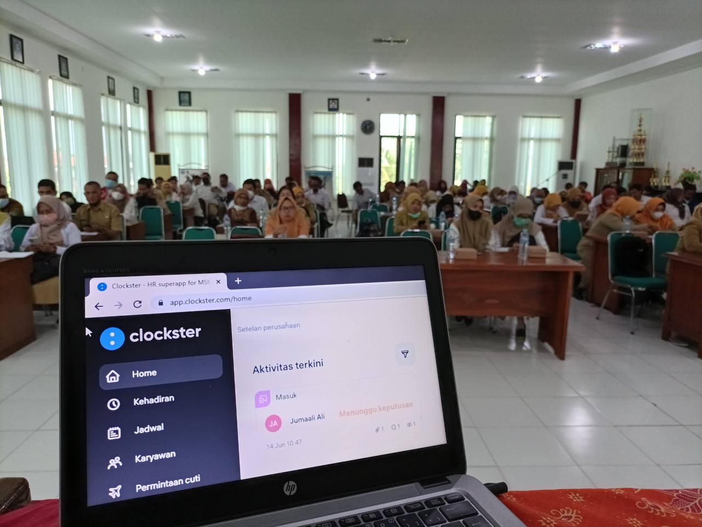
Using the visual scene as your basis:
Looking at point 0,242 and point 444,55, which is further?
point 444,55

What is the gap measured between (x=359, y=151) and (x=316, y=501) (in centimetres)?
1411

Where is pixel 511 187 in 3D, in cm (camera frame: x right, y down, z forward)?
(387, -183, 1186)

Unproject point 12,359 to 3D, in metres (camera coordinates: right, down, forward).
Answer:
(-2.55, 0.73, 3.71)

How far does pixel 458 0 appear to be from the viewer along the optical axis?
642 cm

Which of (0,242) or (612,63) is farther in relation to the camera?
(612,63)

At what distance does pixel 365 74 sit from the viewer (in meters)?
12.2

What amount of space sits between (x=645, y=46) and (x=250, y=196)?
24.6 feet

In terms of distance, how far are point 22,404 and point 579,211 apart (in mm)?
8129

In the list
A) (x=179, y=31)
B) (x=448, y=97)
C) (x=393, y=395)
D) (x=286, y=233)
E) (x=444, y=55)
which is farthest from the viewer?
(x=448, y=97)

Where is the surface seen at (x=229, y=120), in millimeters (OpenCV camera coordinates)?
(-3428, -4023, 13914)

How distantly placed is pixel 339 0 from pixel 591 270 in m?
4.63

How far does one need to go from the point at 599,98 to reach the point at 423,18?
8213mm

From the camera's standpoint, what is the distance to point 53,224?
183 inches

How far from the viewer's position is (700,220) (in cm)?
438

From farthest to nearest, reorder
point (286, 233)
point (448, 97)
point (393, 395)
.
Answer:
point (448, 97), point (286, 233), point (393, 395)

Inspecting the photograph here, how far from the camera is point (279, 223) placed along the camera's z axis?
5289 mm

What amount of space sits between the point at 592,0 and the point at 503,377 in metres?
5.36

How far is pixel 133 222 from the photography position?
676 cm

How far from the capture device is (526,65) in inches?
422

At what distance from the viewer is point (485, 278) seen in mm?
3928

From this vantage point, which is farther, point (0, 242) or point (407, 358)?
point (0, 242)

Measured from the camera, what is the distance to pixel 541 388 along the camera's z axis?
339 centimetres
